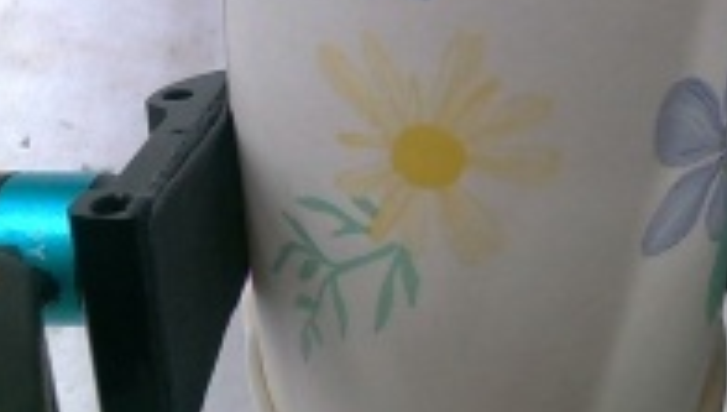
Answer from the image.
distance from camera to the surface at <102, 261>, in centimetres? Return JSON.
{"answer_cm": 6.7}
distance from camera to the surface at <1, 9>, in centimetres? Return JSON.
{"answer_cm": 20.2}
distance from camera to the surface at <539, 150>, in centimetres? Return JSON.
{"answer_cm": 6.3}
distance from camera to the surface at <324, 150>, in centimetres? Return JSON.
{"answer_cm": 6.8}
